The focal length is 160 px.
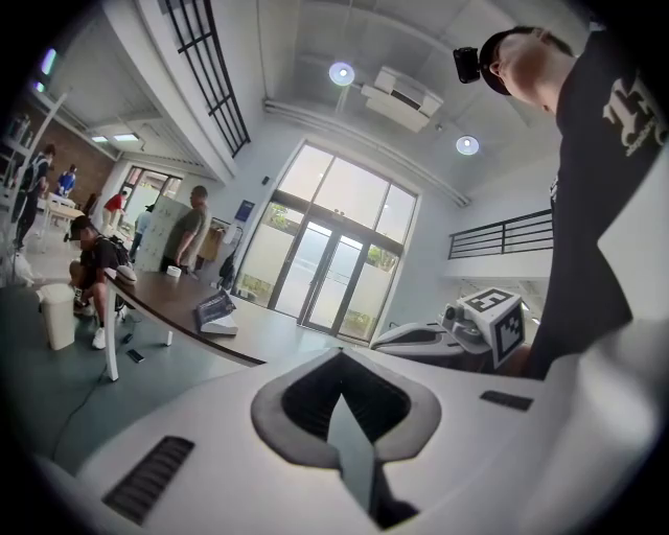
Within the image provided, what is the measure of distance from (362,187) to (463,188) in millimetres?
3158

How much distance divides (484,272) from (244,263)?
5463 millimetres

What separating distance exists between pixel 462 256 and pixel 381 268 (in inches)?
88.48

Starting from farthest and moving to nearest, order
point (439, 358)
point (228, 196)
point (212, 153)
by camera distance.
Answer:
point (228, 196) → point (212, 153) → point (439, 358)

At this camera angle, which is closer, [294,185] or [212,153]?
[212,153]

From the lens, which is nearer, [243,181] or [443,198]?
[243,181]

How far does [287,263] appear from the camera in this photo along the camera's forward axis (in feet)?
11.403

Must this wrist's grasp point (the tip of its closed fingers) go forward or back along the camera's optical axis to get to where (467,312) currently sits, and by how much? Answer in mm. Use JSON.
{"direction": "forward", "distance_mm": 64}

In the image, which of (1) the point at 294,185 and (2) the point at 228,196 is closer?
(2) the point at 228,196

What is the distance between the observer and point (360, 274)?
3803mm

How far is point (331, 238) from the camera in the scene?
12.137ft

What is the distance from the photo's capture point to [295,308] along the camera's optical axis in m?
3.485

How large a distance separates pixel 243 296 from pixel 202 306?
305.4 cm

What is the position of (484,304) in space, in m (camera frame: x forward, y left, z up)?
(0.165, -0.194, -0.047)

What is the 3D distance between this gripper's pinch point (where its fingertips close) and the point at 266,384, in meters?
0.063

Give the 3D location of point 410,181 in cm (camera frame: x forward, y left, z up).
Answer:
(387.8, -198.2, 247.6)

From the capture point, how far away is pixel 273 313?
4.161ft

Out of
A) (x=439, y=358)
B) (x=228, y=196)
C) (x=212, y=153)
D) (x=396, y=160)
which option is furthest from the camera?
(x=396, y=160)

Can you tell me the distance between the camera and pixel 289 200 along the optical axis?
137.44 inches

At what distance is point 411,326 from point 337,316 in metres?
3.593

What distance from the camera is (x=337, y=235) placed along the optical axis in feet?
12.225

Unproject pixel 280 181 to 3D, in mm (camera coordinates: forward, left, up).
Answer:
(3462, 1442, 2174)

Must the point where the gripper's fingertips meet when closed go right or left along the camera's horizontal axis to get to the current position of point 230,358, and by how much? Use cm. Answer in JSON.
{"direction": "left", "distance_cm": 46.8}

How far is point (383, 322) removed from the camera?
3574 mm

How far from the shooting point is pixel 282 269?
3450 millimetres

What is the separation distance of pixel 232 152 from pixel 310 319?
14.471ft

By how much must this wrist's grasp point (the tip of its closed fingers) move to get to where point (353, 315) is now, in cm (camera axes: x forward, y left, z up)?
(363.7, -34.3, -105.5)
